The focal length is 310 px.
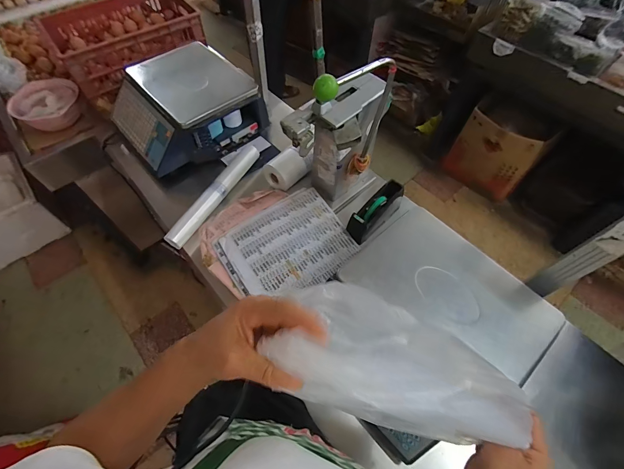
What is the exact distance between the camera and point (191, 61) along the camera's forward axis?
0.988 m

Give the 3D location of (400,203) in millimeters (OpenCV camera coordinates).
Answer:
(243, -85, 852)

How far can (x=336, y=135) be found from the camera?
1.994ft

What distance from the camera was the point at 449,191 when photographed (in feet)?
6.271

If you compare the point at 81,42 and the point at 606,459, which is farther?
the point at 81,42

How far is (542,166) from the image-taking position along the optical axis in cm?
158.5

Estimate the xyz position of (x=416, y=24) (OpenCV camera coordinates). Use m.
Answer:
(0.529, -1.070, 1.592)

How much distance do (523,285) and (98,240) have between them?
6.458 ft

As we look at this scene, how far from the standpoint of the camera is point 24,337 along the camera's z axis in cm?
144.6

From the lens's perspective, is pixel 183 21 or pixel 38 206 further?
pixel 38 206

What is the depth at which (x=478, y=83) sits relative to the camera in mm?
1544

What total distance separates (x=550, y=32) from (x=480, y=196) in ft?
2.730

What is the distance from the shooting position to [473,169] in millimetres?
1762

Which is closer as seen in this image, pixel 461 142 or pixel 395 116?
pixel 461 142

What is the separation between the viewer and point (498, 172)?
5.478ft

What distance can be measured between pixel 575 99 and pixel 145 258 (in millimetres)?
2120

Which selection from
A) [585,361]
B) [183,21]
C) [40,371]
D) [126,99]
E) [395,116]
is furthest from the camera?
[395,116]

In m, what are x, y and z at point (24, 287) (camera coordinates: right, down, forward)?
(-1.514, 0.280, 1.582)

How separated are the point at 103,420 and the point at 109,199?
115.9 cm

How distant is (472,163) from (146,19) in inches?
66.29

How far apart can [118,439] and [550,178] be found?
1938 mm

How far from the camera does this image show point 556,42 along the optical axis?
4.048 feet

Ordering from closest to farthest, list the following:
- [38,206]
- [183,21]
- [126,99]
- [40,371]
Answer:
[126,99] → [183,21] → [40,371] → [38,206]
